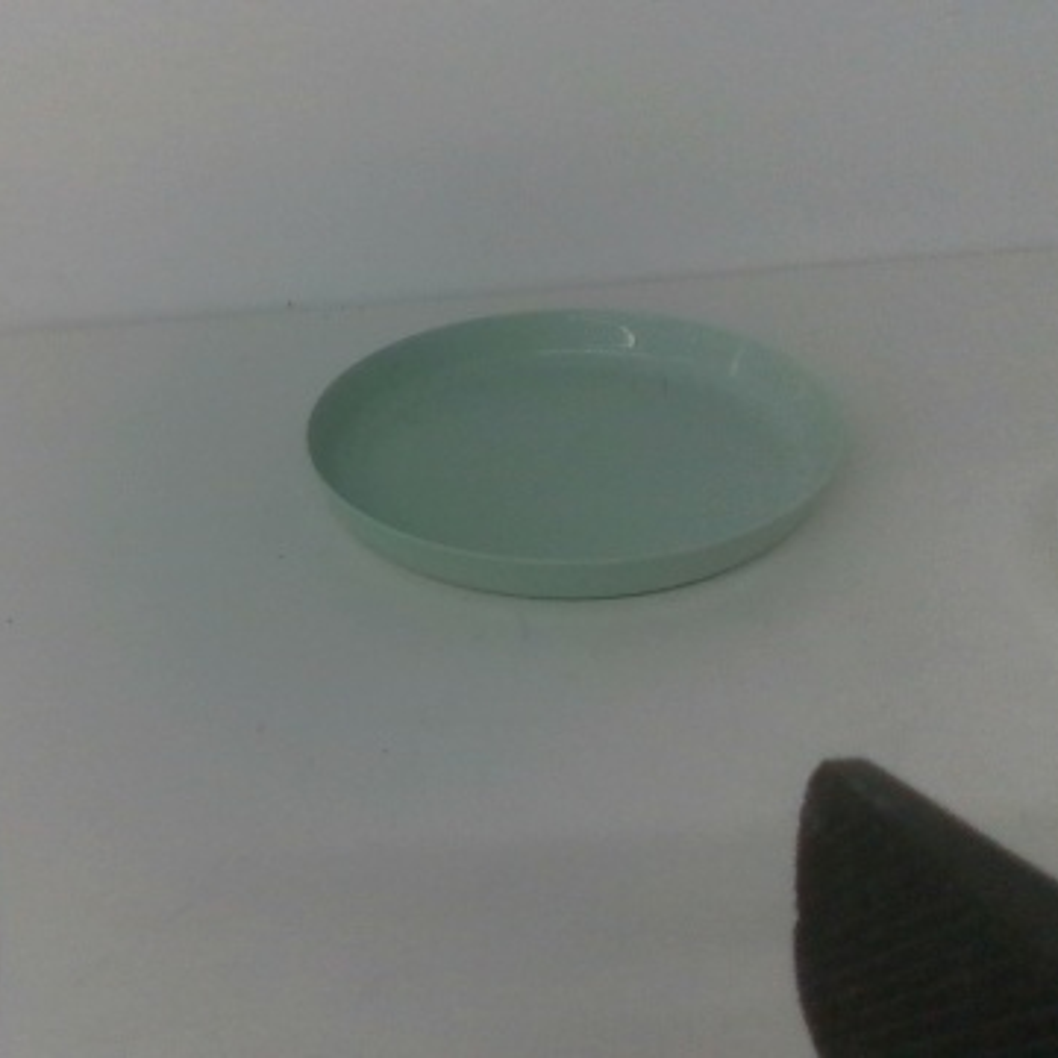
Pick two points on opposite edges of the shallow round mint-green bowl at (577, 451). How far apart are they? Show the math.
Actual size ≈ 18.1 cm
Edges: (310, 454), (844, 454)
Size in the image = 844 - 310 = 534 px
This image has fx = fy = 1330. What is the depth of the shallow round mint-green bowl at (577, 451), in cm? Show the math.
Depth = focal length × actual size / size in the image = 1330 × 18.1 / 534 = 45.1 cm
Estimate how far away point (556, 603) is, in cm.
40.6
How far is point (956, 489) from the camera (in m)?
0.441
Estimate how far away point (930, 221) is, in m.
0.609
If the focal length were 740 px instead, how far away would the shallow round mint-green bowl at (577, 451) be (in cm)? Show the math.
Depth = focal length × actual size / size in the image = 740 × 18.1 / 534 = 25.1 cm
